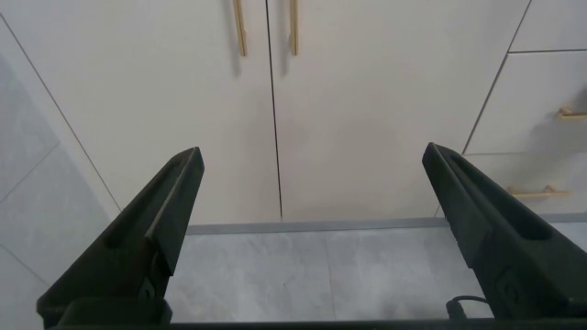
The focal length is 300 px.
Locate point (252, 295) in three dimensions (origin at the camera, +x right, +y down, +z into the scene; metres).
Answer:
(-0.094, 0.319, 0.738)

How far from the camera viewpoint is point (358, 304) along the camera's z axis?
2.345ft

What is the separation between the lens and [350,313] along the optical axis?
0.704 meters

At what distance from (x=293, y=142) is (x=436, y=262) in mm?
524

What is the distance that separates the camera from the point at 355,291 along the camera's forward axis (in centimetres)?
74.3

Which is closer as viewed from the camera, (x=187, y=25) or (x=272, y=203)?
(x=187, y=25)

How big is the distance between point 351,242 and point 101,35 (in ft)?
2.418

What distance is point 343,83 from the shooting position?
1.725 ft

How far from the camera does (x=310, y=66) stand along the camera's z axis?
503mm

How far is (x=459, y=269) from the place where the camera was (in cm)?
77.6

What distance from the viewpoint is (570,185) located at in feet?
2.342

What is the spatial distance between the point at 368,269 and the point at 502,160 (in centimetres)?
41.0

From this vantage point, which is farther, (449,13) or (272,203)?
(272,203)

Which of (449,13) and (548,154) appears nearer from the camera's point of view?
(449,13)

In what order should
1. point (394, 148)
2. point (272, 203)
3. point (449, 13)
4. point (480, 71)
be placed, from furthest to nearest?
point (272, 203) → point (394, 148) → point (480, 71) → point (449, 13)

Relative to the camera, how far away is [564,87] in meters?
0.541

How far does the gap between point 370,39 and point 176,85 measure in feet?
1.095

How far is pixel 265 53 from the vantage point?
0.487 meters

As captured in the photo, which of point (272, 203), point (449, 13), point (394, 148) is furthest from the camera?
point (272, 203)

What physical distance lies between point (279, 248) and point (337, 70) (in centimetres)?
52.5

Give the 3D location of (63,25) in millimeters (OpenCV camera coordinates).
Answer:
(-345, -215, 453)

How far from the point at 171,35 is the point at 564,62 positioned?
663 millimetres

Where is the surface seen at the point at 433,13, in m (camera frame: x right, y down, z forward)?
(0.218, -0.235, 0.454)
